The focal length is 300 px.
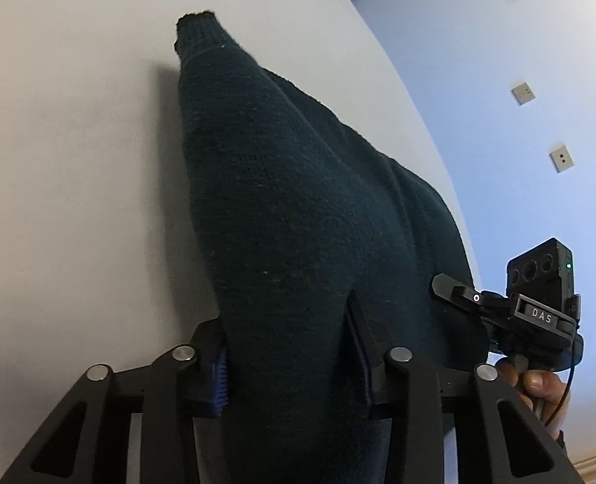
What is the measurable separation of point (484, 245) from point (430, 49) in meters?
1.10

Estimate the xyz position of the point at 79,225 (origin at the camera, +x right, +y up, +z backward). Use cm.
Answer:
(-9.0, 0.5, -9.9)

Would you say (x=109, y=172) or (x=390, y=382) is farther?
(x=109, y=172)

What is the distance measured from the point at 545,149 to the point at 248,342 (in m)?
1.45

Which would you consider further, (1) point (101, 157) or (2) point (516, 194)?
(2) point (516, 194)

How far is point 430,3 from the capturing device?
4.066ft

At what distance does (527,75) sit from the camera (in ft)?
3.06

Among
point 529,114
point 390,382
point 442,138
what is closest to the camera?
point 390,382

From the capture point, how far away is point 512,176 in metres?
1.05

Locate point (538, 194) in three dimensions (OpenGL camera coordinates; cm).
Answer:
(104.2, 18.3, -96.6)

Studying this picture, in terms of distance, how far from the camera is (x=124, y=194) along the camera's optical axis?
11.7 cm

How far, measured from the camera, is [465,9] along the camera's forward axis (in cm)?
109.5

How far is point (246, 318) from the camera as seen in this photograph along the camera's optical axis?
0.296 ft

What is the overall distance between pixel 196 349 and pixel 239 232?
0.04 metres

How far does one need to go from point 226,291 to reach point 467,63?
167.0cm

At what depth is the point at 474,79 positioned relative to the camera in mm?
1136

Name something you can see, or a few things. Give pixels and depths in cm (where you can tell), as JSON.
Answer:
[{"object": "narrow cuff", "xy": [197, 24]}, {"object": "white bed sheet", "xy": [41, 162], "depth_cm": 9.0}, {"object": "dark green knitted garment", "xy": [291, 210]}]

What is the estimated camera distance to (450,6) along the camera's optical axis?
3.792 ft
